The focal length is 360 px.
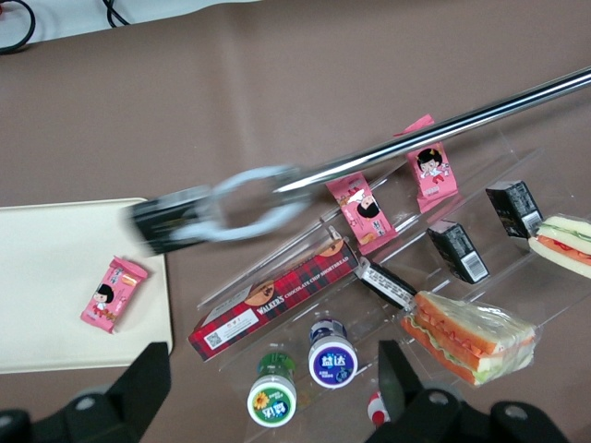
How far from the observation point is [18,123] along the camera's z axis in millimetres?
553

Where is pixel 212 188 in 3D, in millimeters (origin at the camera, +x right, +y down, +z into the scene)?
(-133, -51, 548)

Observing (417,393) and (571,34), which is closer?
(417,393)

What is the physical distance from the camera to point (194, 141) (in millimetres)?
550

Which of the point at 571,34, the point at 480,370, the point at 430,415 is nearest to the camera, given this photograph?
the point at 430,415

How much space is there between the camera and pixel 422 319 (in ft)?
1.257

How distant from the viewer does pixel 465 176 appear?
0.547 m

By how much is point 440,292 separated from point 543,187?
227 mm

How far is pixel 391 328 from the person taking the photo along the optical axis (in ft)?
1.800

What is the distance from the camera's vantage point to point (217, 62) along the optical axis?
0.542m

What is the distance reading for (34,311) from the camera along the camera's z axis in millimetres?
572

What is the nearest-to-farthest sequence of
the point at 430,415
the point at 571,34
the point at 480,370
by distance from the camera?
the point at 430,415
the point at 480,370
the point at 571,34

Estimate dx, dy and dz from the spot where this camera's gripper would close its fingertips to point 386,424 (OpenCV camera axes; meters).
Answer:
(0.029, -0.008, -0.076)

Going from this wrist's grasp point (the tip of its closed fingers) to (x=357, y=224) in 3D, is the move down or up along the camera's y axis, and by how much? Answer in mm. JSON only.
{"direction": "up", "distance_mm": 50}

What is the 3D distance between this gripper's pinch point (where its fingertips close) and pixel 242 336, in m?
0.324

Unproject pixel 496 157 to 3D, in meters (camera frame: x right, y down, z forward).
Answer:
(0.303, -0.100, 0.544)

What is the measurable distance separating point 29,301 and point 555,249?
744 millimetres

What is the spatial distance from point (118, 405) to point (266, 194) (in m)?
0.461

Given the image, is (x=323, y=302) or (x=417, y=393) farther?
(x=323, y=302)

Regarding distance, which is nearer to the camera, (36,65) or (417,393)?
(417,393)

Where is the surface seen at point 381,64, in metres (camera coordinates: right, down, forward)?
(0.125, -0.240, 0.539)

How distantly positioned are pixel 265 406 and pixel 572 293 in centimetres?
50.3

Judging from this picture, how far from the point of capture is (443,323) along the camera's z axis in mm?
353

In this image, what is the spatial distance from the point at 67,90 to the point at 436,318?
615 mm

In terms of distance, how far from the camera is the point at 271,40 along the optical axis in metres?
0.539

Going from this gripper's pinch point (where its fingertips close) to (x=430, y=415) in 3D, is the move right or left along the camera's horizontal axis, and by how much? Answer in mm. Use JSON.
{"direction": "right", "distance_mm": 43}

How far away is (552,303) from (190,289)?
57.4 cm
